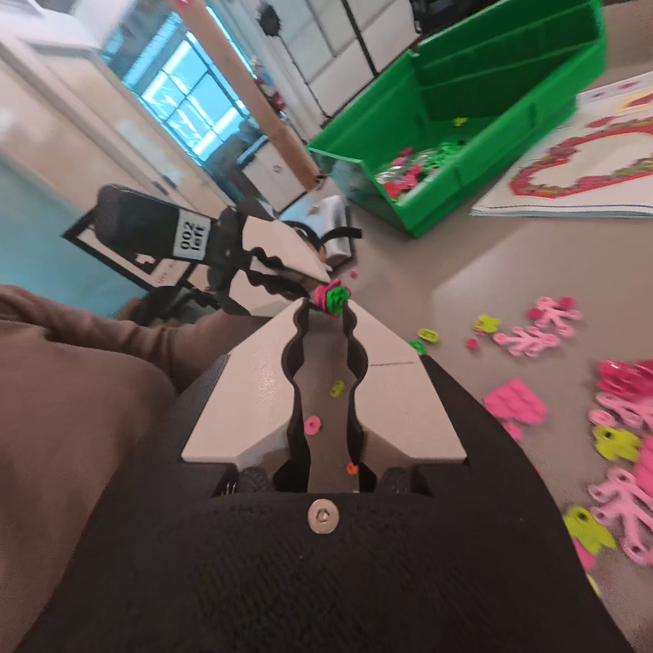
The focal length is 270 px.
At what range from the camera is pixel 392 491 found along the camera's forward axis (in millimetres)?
57

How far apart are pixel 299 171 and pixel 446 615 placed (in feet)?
10.213

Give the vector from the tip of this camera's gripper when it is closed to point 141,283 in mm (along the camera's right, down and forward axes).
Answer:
(-576, -119, 701)

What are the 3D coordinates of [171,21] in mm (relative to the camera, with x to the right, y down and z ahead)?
(-2291, -4494, 4043)

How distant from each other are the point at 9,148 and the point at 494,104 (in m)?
2.865

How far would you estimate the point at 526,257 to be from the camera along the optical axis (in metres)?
0.204

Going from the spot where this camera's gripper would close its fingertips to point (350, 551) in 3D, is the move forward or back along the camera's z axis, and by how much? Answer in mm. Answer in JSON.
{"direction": "back", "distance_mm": 107}

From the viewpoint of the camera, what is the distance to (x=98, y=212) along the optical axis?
0.624ft

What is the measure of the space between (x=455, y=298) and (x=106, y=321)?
420 mm

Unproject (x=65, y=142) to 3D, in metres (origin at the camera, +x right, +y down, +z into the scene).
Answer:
(-2.073, -1.461, 2.173)

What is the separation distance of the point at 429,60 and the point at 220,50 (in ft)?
8.634

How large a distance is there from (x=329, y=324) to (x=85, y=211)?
8.865 feet

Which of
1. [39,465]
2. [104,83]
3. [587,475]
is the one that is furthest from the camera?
[104,83]

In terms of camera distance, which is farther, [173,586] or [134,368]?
[134,368]

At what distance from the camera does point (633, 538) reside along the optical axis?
10.2cm

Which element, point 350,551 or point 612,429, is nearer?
point 350,551

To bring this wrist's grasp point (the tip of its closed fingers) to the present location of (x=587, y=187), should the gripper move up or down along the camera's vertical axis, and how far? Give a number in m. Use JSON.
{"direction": "up", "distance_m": 0.090}

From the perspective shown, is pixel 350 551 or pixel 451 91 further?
pixel 451 91

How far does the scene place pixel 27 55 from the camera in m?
2.122

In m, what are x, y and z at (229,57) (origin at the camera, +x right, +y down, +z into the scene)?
(-0.754, -2.092, 2.135)

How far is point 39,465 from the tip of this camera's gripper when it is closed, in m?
0.238

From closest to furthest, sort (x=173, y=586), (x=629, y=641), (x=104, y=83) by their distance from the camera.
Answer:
(x=173, y=586) → (x=629, y=641) → (x=104, y=83)

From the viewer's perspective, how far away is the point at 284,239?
17.1cm

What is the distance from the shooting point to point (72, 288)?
83.54 inches

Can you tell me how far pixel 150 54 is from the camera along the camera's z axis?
3.831m

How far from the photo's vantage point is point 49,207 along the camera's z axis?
6.453 feet

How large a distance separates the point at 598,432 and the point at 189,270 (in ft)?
3.510
